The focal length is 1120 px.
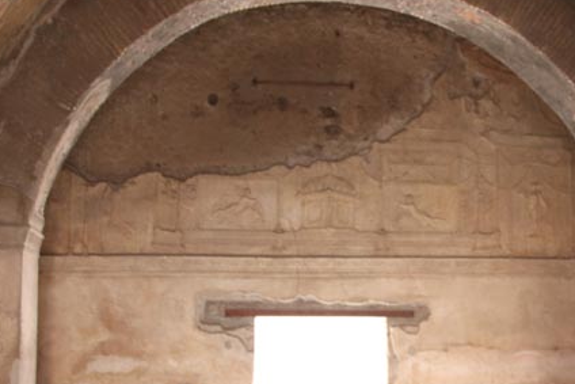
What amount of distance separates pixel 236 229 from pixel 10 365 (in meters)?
2.73

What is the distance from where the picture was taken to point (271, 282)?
33.1 feet

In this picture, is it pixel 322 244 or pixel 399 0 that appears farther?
pixel 322 244

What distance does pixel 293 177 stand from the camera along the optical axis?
33.4 ft

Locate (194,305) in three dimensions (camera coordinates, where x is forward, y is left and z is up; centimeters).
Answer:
(1007, 81, -101)

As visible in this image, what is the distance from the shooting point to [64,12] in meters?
7.87

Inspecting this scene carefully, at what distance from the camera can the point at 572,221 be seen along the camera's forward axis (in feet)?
33.6

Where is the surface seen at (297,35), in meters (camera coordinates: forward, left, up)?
(10.24, -0.10, 1.40)

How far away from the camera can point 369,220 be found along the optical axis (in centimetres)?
1017

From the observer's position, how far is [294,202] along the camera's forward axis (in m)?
10.2

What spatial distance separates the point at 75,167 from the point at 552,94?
13.7 ft

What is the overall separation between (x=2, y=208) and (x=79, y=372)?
2389 mm

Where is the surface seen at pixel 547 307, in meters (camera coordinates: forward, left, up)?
(10.19, -2.41, -1.07)

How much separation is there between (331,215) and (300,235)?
34cm

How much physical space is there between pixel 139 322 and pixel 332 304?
1707 mm

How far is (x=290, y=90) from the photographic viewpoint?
10169mm

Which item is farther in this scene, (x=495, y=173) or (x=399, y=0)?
(x=495, y=173)

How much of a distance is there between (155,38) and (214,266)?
2.60m

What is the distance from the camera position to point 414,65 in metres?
10.2

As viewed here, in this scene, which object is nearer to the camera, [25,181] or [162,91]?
[25,181]

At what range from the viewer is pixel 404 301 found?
10150 millimetres
